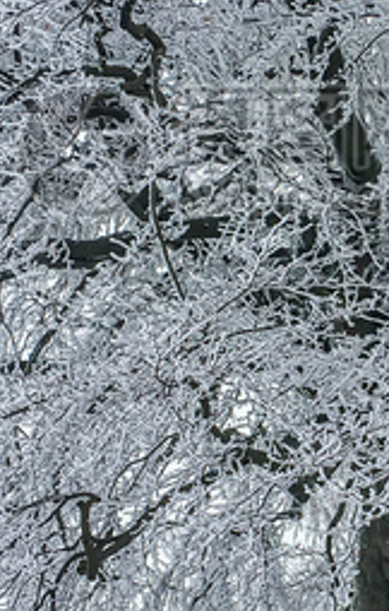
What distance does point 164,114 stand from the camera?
4988 millimetres

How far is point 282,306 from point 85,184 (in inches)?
47.5

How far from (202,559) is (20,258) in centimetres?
205

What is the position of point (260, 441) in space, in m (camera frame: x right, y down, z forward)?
(0.33, 0.66, 6.13)

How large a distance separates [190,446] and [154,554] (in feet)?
6.09

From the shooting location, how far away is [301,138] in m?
5.99

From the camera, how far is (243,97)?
5622 mm

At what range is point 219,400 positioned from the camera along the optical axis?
5.57 metres

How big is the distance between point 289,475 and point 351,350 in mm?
722

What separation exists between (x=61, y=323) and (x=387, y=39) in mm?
2198

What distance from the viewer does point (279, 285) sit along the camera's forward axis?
525 centimetres

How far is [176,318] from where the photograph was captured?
5145mm

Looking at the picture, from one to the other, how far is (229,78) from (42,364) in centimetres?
162

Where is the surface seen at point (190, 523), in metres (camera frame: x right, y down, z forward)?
(-0.01, 0.99, 5.79)

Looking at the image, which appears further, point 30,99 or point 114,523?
point 114,523

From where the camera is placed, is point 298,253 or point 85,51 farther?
point 298,253

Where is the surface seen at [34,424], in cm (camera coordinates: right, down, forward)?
(-73, 54, 571)

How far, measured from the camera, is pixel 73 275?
623cm

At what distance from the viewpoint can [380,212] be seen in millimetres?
5624

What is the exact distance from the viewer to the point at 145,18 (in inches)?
203
